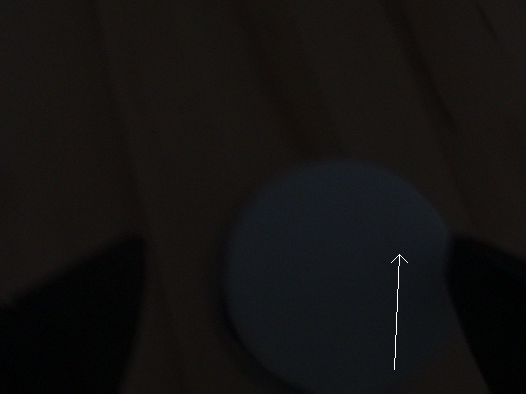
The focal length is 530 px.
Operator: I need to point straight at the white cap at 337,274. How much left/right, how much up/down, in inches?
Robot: Right by 0.3 in, then down by 0.2 in
